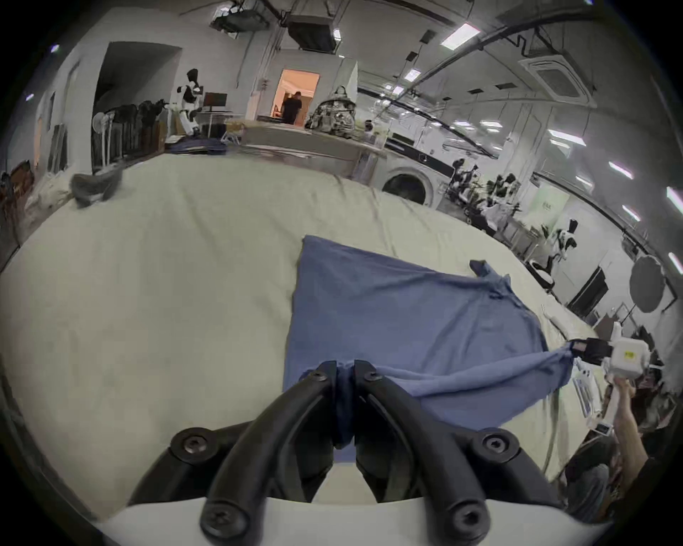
So how far is the surface at column 409, row 326 from the surface at column 174, row 244?
A: 10.2 in
B: 15.9 in
C: 24.8 in
B
Length of the straight line joining the surface at column 364, row 313 and the surface at column 376, row 179?
A: 51.7 in
B: 85.4 in
A
the surface at column 502, row 193 further than 50 in from cam
A: Yes
B: No
A
